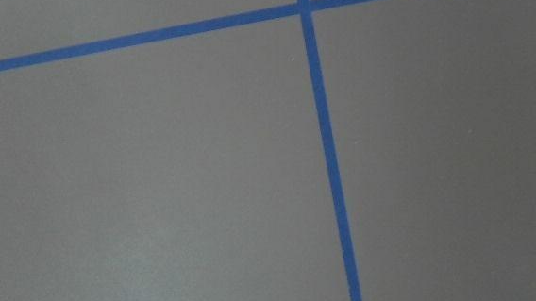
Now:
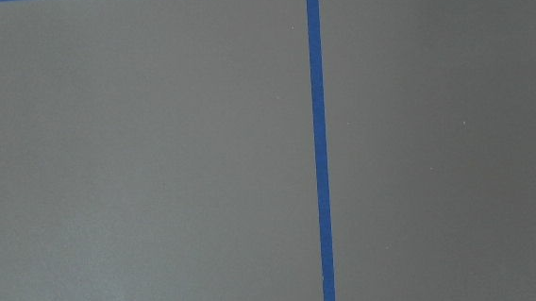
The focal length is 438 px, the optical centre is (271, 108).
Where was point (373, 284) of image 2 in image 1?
[396, 289]
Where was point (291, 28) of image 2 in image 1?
[291, 60]
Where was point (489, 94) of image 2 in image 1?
[491, 102]
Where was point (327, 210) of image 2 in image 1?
[345, 225]
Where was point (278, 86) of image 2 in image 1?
[286, 115]
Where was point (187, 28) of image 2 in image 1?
[195, 71]
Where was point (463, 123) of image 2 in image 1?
[468, 131]
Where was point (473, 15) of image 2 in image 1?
[467, 27]
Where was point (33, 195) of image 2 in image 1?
[79, 234]
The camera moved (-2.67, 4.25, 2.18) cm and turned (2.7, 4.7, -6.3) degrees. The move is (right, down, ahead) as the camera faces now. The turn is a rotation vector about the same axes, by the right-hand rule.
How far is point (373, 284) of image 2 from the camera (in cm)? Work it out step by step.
Same point in image 1: (396, 289)
Lens distortion: small
Corrected for the turn = (396, 289) rotated by (-2.7, -4.7, 6.3) degrees = (339, 321)
Disparity in y = 321 - 284 = 37 px
Pixels from centre = 321 - 108 = 213 px
Depth = (focal length · move down - pixels from centre · move ahead) / disparity = (438 · 4.25 - 213 · 2.18) / 37 = (1861.5 - 464.34) / 37 = 1397.16 / 37 = 37.8 cm
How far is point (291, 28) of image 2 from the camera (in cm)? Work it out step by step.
Same point in image 1: (291, 60)
Lens distortion: small
Corrected for the turn = (291, 60) rotated by (-2.7, -4.7, 6.3) degrees = (259, 81)
Disparity in y = 81 - 28 = 53 px
Pixels from centre = 81 - 108 = -27 px
Depth = (focal length · move down - pixels from centre · move ahead) / disparity = (438 · 4.25 - (-27) · 2.18) / 53 = (1861.5 - (-58.86)) / 53 = 1920.36 / 53 = 36.2 cm
